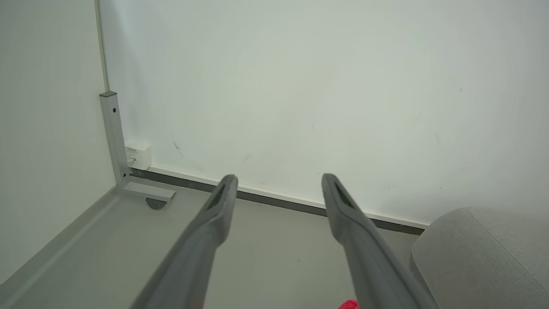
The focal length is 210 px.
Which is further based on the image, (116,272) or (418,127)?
(418,127)

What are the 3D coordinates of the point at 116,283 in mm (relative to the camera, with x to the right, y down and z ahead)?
(-400, 302, 505)

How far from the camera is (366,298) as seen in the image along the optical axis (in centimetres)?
6.2

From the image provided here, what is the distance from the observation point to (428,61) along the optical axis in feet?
1.930

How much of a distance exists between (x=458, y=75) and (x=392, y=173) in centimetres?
36.3

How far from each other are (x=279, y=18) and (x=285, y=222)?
0.679 metres

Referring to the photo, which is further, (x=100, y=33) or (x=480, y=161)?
(x=480, y=161)

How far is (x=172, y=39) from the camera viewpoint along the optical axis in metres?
0.605

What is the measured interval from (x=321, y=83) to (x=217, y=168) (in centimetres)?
48.2

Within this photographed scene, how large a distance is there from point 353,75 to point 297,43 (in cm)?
19.0

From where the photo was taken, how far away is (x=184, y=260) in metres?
0.064

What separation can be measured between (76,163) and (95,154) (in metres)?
0.064

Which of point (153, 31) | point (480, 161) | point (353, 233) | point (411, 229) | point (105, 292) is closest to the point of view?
point (353, 233)

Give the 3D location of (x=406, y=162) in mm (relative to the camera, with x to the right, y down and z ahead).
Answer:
(476, -7, 748)

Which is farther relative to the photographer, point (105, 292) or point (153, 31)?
point (153, 31)

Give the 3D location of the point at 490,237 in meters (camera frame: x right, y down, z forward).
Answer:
(0.508, 0.175, 0.467)

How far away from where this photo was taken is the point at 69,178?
48.7cm

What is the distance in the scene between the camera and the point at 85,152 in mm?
525

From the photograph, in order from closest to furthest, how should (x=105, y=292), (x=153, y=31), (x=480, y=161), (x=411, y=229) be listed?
(x=105, y=292), (x=153, y=31), (x=480, y=161), (x=411, y=229)

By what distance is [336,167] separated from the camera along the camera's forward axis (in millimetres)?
777

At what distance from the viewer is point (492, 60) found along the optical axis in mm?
570

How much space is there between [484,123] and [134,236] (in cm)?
118.0

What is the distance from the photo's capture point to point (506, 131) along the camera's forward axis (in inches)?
26.16
